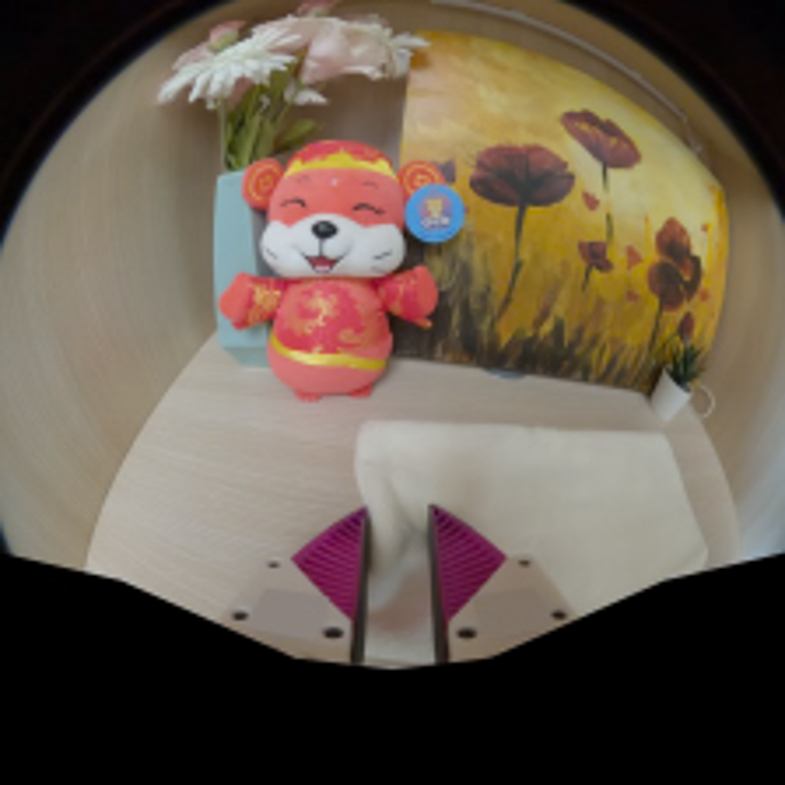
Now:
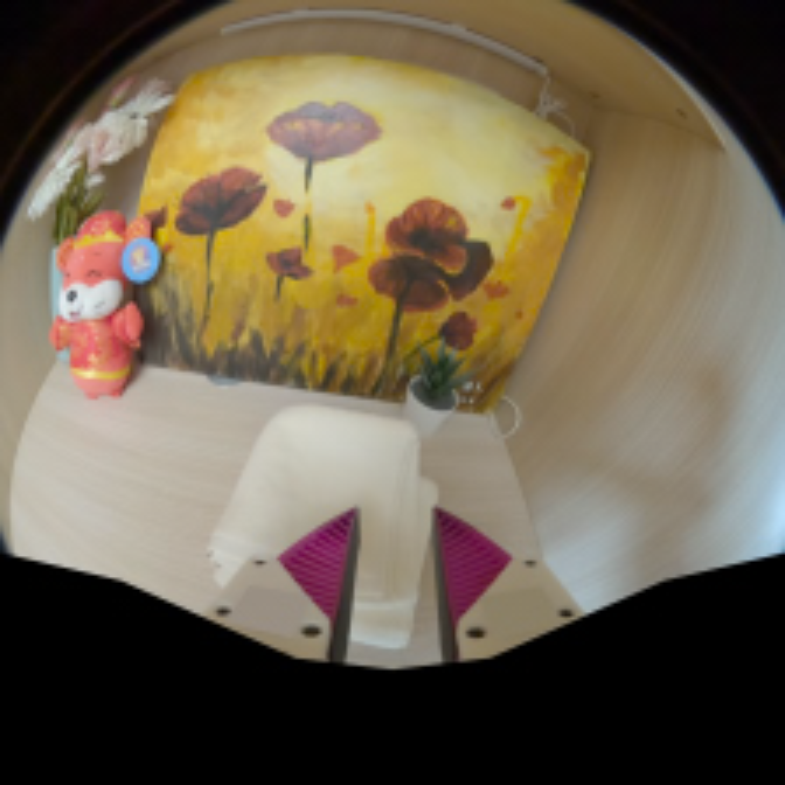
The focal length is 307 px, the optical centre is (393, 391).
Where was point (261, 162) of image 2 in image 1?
[564, 151]
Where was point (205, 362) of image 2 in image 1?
[493, 353]
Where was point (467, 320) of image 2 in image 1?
[690, 319]
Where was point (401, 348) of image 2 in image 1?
[658, 342]
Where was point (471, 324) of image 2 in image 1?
[692, 322]
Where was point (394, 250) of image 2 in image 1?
[659, 257]
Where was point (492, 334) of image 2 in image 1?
[700, 331]
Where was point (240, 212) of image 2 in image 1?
[551, 193]
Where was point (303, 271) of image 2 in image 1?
[606, 265]
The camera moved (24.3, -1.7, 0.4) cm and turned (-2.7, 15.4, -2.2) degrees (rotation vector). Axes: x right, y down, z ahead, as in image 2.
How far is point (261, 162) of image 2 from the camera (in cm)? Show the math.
In image 1: (564, 151)
Lens distortion: too large to triangulate
Estimated depth ≈ 20.5 cm
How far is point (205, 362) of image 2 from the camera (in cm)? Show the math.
In image 1: (493, 353)
Lens distortion: too large to triangulate
Estimated depth ≈ 31.4 cm
